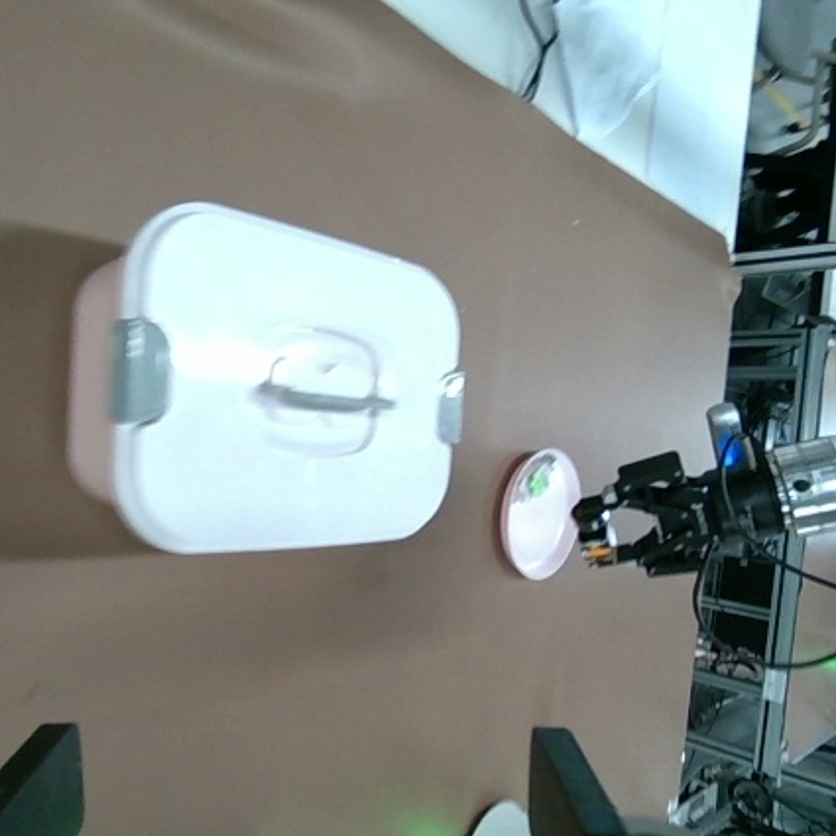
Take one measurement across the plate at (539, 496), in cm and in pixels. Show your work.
Physical span ≈ 18.3 cm
Edges: (533, 579), (545, 450)
Span in the image = √((545 - 533)² + (579 - 450)²) = 130 px
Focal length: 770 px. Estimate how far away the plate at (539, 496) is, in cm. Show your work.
Depth = focal length · physical span / span in the image = 770 · 18.3 / 130 = 108.4 cm
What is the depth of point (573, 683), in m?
1.200
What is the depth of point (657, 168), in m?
1.244
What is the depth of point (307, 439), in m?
0.582
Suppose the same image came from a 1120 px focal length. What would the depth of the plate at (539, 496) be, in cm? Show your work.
Depth = focal length · physical span / span in the image = 1120 · 18.3 / 130 = 157.7 cm
